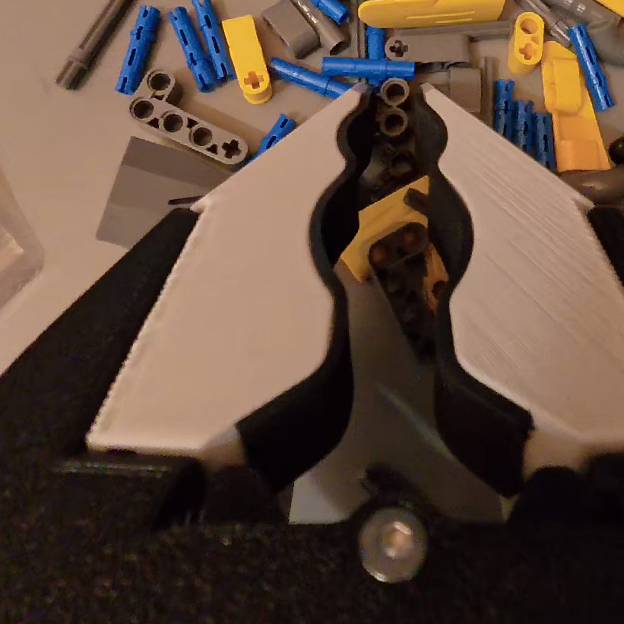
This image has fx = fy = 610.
Operator: How far into the scene is point (283, 297), counting from the camera in centimetres? A rough figure will do.
Robot: Around 8 cm
Operator: checking depth order, point (435, 180) or point (54, 291) nearer the camera?
Robot: Point (435, 180)
Operator: How far does point (435, 180) sit from point (54, 291) in centimetres? A rough figure will do.
Robot: Around 10 cm
Operator: Okay, point (336, 14) versus point (511, 457): which one's closer to the camera?
Robot: Point (511, 457)
Operator: How far is point (283, 297) away from point (336, 14) in centimetres? A rough figure will do.
Robot: Around 9 cm
Operator: Measure point (511, 457) to point (617, 191), straight line. Answer in centimetres. A rough figure will do.
Robot: Around 10 cm
